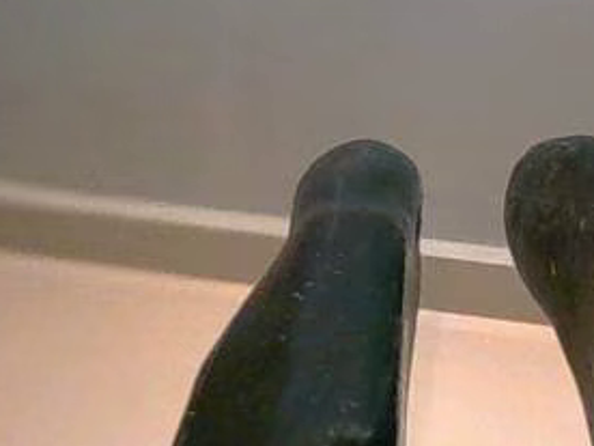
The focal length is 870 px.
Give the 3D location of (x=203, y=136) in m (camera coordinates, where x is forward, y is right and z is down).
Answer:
(0.823, -0.085, -0.081)

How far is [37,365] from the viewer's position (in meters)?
0.896

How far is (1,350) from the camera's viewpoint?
0.910 meters

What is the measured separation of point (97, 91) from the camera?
81.9 centimetres

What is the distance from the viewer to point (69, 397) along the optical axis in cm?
87.3

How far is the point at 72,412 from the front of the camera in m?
0.866

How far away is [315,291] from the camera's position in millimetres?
67

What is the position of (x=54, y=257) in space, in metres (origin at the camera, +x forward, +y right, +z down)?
(0.974, -0.251, 0.033)

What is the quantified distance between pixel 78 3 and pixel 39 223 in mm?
266

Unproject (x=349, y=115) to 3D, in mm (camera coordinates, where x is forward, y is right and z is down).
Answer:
(761, 47, -94)

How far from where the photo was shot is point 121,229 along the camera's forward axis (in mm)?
921

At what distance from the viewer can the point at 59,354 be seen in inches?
35.44

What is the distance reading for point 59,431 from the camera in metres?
0.859

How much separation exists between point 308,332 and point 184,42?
2.379 ft
